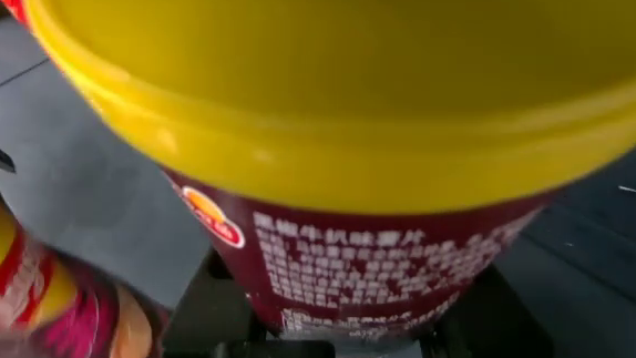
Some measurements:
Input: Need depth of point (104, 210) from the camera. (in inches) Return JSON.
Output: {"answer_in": 13.0}
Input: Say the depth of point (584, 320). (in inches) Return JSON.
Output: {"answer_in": 9.3}
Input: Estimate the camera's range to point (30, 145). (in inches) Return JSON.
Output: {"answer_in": 15.6}
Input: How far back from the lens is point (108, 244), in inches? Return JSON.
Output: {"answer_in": 12.1}
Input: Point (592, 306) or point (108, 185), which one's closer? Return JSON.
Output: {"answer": "point (592, 306)"}
